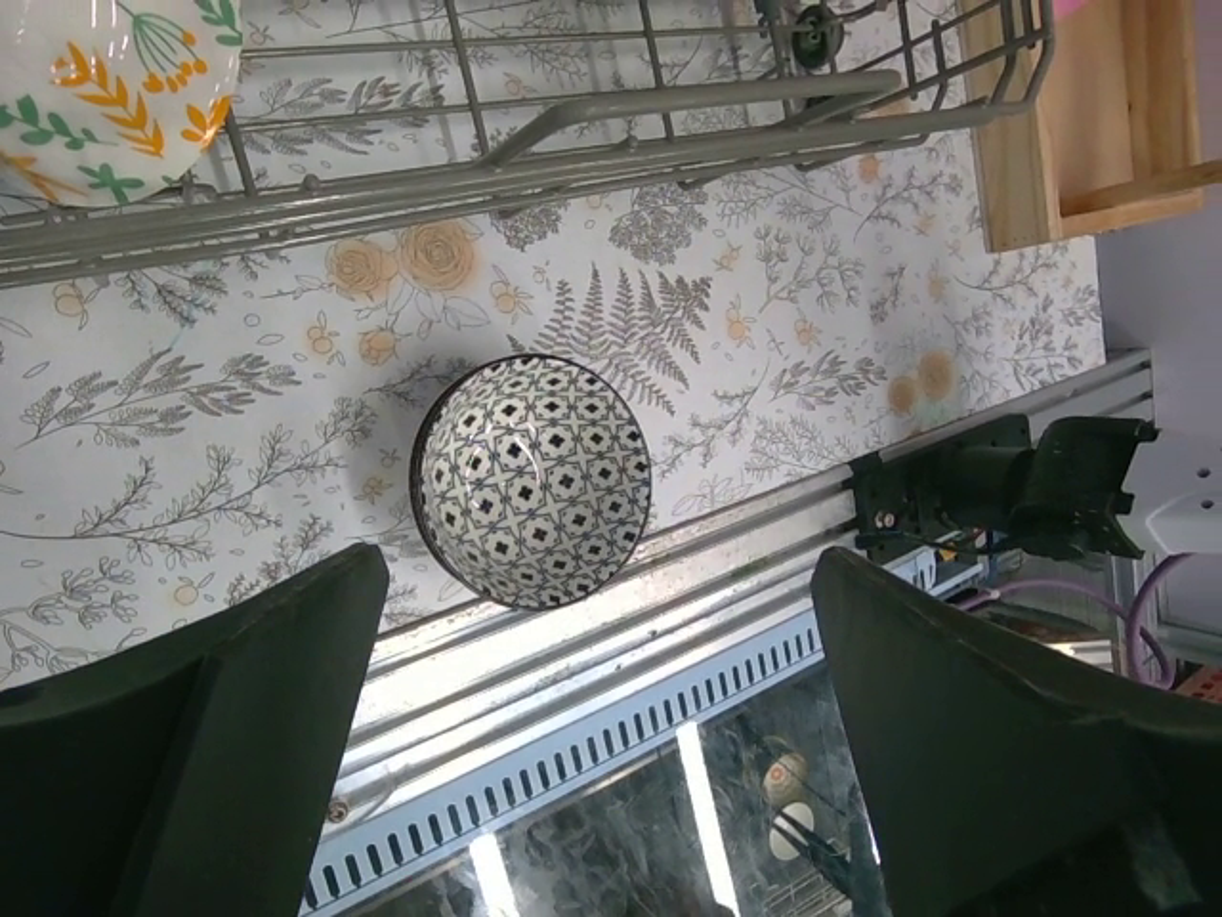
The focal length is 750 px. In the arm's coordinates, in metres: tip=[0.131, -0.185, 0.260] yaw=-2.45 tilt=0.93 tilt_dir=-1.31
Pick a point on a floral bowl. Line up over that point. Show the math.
Floral bowl: at (531, 488)
Spot straight below the gripper: (356, 479)
Error right in the picture ≈ 0.063 m
Error up in the picture ≈ -0.001 m
Picture right, in the arm's axes = (cos(yaw), sin(yaw)) = (cos(-2.45), sin(-2.45)) = (-0.770, -0.638)
Picture up, in the arm's axes = (-sin(yaw), cos(yaw)) = (0.638, -0.770)
Move = error right × picture right + error up × picture up = 0.063 × (-0.770, -0.638) + (-0.001) × (0.638, -0.770) = (-0.049, -0.039) m
Goal = tip + move = (0.131, -0.185) + (-0.049, -0.039) = (0.082, -0.224) m
Distance to move = √((-0.049)² + (-0.039)²) = 0.063 m
Lined up before moving (within 0.02 m)? 0.063 ≥ 0.02, so no
